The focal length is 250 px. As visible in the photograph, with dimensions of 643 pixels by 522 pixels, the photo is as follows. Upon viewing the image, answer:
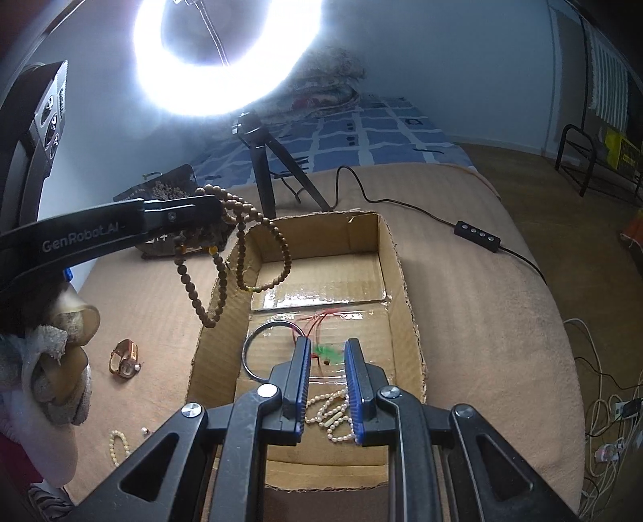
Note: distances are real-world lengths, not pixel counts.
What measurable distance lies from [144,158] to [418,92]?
1.467 meters

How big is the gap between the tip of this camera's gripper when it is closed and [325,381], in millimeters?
102

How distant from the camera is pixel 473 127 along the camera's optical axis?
117.9cm

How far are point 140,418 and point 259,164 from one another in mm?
364

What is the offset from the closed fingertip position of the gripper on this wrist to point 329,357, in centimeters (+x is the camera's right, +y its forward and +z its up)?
(0.5, 9.9, -3.9)

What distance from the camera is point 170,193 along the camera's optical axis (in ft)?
1.041

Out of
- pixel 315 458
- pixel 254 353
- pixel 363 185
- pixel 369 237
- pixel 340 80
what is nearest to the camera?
pixel 315 458

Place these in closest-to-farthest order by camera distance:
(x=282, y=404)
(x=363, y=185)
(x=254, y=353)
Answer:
(x=282, y=404) → (x=254, y=353) → (x=363, y=185)

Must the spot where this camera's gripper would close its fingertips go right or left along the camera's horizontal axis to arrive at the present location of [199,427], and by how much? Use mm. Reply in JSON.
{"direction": "left", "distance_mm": 37}

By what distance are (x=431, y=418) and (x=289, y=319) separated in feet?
0.695

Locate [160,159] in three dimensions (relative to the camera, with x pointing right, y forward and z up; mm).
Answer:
(-630, 720, 466)

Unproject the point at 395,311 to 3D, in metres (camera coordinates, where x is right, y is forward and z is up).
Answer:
(0.066, 0.221, -0.030)

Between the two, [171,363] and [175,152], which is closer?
[171,363]

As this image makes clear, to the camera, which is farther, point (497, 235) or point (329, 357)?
point (497, 235)

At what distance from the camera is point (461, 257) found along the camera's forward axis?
0.280m

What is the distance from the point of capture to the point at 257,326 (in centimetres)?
26.5

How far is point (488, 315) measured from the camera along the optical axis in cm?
22.4

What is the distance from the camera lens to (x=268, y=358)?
23.9 centimetres

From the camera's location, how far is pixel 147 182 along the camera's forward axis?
0.302m

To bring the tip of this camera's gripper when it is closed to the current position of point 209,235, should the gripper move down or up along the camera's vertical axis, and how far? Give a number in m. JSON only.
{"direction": "up", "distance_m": 0.064}

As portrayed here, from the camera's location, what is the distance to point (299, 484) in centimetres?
11.5

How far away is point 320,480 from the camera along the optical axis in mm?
125

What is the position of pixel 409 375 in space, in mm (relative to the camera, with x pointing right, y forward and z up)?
(65, 171, -73)

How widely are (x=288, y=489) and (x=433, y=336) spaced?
189 millimetres

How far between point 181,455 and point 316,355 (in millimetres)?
194

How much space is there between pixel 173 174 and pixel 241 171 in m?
0.347

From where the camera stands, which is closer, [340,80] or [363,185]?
[363,185]
